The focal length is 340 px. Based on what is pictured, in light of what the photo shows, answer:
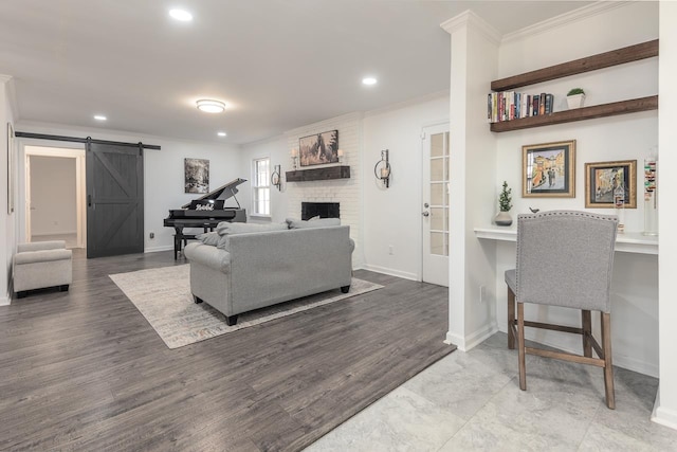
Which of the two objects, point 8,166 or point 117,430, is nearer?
point 117,430

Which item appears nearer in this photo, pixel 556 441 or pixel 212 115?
pixel 556 441

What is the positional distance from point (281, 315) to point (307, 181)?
326 centimetres

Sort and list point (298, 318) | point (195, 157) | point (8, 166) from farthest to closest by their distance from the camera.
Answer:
point (195, 157)
point (8, 166)
point (298, 318)

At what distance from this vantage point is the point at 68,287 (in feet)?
13.3

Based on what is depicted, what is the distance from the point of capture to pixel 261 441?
1531 millimetres

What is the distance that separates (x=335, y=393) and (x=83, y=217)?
25.3ft

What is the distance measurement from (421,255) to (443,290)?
0.60m

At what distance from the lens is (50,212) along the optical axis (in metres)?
9.03

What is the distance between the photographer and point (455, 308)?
2.54m

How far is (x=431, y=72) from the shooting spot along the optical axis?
11.4 feet

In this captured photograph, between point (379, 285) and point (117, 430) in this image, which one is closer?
point (117, 430)

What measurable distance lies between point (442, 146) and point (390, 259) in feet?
5.62

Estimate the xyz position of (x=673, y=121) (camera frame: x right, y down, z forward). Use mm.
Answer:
(1590, -497, 1604)

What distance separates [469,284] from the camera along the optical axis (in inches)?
98.8

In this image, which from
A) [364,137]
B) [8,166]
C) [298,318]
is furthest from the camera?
[364,137]

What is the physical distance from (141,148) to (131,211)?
4.05 ft

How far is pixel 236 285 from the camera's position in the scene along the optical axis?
2.91 m

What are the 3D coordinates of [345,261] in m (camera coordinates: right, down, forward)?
(0.08, 0.41, 3.83)

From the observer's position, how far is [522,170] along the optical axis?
2633mm

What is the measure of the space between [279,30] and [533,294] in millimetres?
2547

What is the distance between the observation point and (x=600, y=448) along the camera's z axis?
148 cm

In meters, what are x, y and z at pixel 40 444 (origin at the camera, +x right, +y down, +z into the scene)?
(-1.33, 0.97, 1.51)
